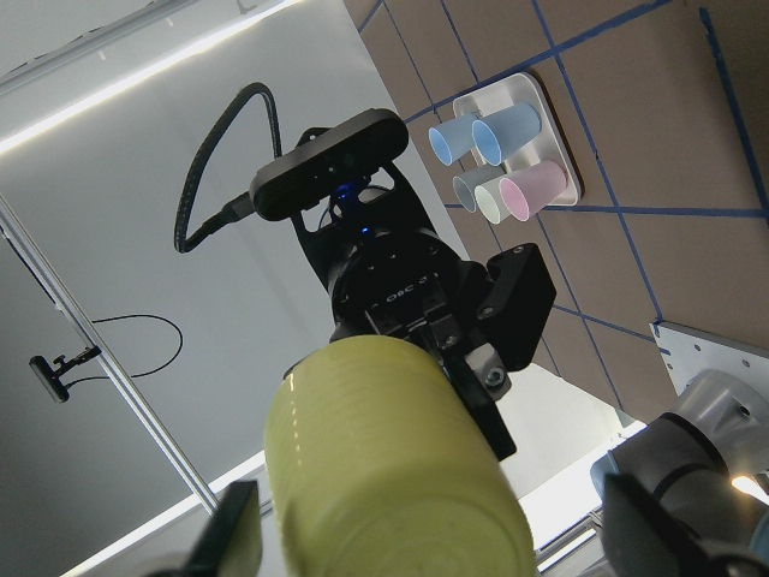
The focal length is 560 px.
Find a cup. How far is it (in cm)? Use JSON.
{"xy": [500, 132], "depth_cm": 83.1}
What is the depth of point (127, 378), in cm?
131.7
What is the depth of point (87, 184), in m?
1.75
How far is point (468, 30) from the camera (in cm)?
90.2
